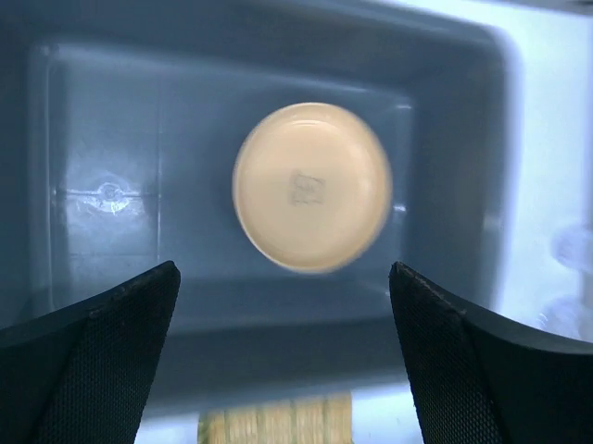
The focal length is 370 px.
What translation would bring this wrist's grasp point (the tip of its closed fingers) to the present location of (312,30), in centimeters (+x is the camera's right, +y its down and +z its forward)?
(2.1, -20.2, 19.6)

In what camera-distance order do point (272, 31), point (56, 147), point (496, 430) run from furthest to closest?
point (56, 147), point (272, 31), point (496, 430)

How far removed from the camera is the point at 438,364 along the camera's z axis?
3.76 inches

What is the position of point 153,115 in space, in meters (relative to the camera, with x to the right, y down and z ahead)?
(-0.162, -0.125, 0.410)

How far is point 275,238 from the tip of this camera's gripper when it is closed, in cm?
29.4

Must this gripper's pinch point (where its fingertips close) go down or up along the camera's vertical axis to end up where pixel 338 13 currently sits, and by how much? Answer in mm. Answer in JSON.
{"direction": "up", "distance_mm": 203}

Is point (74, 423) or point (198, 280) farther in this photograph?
point (198, 280)

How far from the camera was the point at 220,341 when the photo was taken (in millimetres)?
415

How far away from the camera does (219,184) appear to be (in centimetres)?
44.1

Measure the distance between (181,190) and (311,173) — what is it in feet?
0.516

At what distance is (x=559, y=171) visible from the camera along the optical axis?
2.048ft

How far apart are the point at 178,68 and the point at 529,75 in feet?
1.783

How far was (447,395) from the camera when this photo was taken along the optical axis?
0.090 m

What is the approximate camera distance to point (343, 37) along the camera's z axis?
13.99 inches

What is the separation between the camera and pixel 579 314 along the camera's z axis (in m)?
0.668

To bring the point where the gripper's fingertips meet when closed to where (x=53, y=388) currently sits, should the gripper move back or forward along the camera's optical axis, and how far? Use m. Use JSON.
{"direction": "back", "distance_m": 0.077}

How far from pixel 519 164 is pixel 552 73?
0.163 meters

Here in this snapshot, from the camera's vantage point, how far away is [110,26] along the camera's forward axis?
1.143 ft

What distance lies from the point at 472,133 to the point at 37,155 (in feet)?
1.552

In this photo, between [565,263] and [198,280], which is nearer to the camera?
[198,280]

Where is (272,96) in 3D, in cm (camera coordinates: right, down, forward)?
(-2.9, -16.0, 45.0)

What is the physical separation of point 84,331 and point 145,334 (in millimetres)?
34

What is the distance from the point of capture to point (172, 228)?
1.407 ft

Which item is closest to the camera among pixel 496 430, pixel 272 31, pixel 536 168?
pixel 496 430

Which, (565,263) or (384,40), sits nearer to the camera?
(384,40)

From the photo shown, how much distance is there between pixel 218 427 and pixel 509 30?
28.27 inches

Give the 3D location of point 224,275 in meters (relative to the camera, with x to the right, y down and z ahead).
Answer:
(-0.089, 0.062, 0.453)
